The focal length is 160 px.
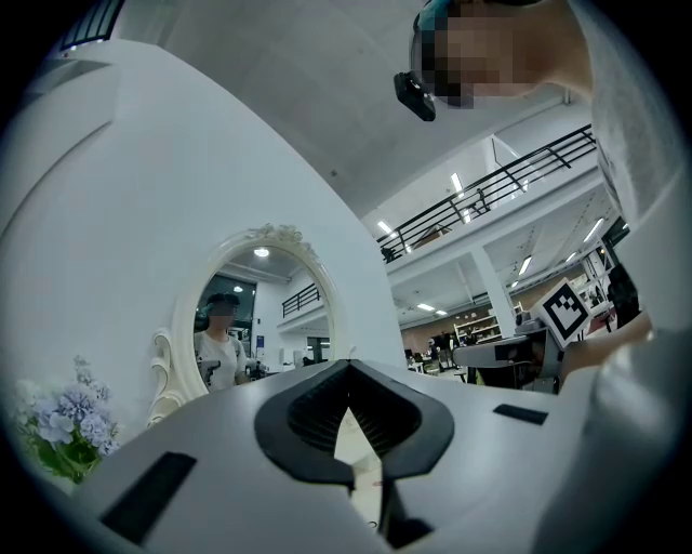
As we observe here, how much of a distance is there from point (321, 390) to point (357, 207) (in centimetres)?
494.9

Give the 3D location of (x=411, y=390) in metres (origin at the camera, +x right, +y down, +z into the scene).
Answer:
(0.031, 0.053, 0.065)

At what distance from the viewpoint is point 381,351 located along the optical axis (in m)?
0.771

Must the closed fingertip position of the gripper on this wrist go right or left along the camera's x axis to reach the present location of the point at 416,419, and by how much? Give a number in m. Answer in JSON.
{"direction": "right", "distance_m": 0.019}

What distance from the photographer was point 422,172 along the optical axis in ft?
11.365

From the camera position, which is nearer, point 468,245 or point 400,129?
point 468,245

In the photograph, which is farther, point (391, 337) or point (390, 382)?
point (391, 337)

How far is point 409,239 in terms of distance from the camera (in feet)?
10.678

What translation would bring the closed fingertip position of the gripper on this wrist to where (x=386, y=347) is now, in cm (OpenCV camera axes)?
(21.0, 32.8, 72.0)

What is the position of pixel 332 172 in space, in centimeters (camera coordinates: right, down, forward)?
(-35.3, -269.0, 373.8)

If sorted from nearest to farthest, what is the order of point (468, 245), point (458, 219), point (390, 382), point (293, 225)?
point (390, 382), point (293, 225), point (468, 245), point (458, 219)

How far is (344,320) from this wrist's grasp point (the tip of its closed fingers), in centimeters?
52.9

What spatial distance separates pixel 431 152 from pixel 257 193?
4.304 meters

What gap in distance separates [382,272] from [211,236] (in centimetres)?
109.6

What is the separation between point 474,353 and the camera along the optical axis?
163mm

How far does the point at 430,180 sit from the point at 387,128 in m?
1.685

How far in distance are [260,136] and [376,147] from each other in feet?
11.340

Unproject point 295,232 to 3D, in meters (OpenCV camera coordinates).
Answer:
(-0.192, -0.173, 0.591)

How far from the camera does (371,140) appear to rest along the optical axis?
9.886ft

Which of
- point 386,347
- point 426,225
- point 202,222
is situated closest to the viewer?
point 202,222

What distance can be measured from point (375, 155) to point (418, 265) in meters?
2.788

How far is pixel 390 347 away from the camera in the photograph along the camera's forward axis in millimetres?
872

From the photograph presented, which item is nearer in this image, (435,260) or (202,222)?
(202,222)

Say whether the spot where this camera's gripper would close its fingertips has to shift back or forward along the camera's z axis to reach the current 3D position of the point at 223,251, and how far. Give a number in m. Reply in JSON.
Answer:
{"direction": "forward", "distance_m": 0.276}

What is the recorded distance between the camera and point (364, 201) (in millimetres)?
4356

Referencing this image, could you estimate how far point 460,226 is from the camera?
2.456 metres

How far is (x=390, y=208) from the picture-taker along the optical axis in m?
4.405
